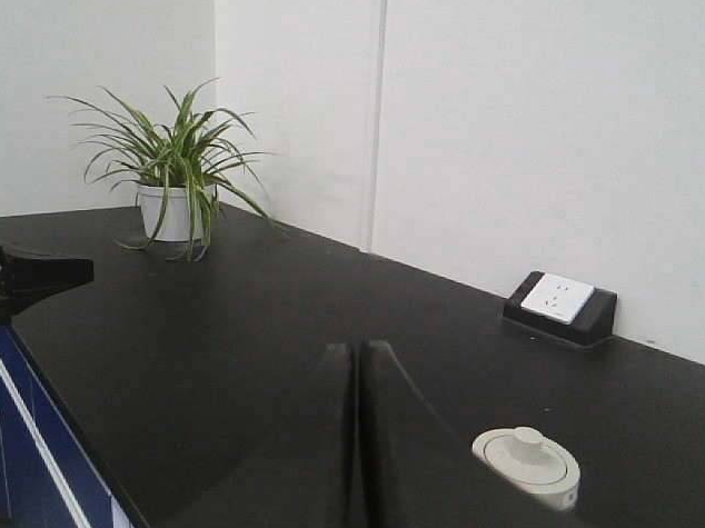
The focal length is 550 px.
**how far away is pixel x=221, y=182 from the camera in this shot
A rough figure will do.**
136 centimeters.

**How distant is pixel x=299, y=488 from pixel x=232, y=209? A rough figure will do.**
171 centimeters.

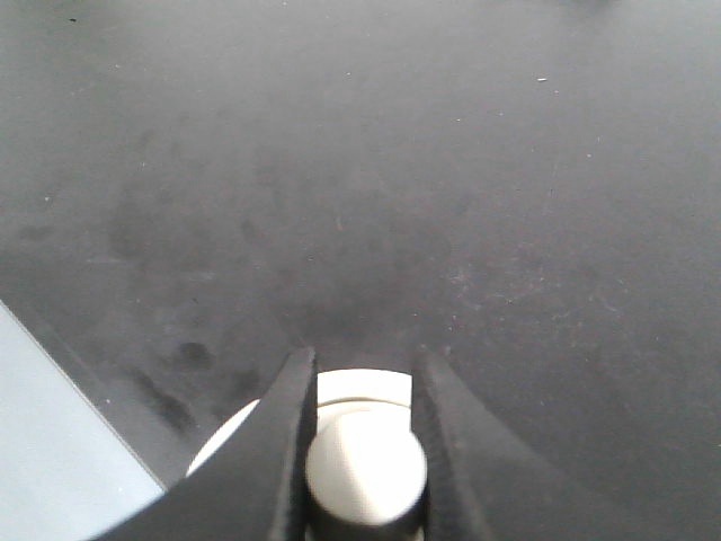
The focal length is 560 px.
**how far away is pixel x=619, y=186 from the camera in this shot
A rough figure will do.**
41 centimeters.

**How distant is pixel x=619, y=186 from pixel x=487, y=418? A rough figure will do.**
37 centimeters.

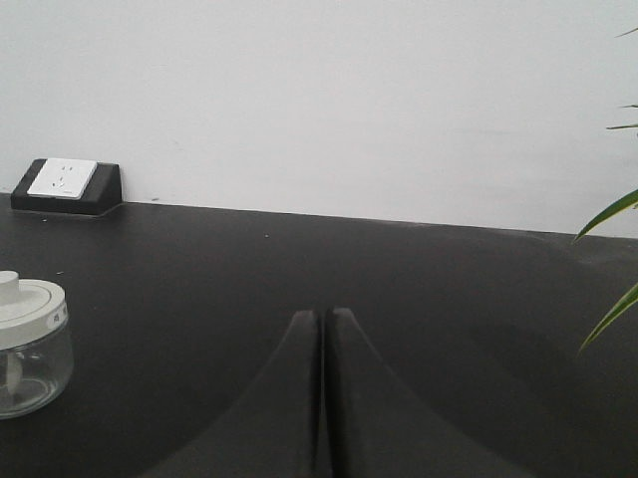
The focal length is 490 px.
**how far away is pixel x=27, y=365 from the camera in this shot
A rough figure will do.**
35 centimeters.

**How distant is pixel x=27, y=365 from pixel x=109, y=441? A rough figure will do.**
8 centimeters.

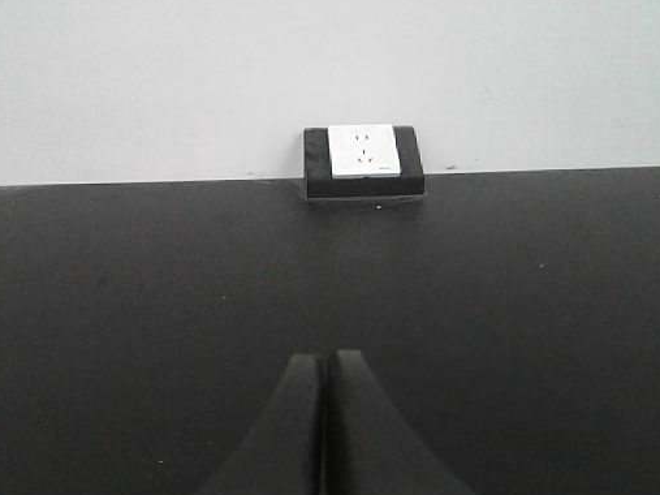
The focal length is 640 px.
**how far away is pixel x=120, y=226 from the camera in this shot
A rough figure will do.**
71 centimeters.

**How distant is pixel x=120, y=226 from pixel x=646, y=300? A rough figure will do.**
53 centimeters.

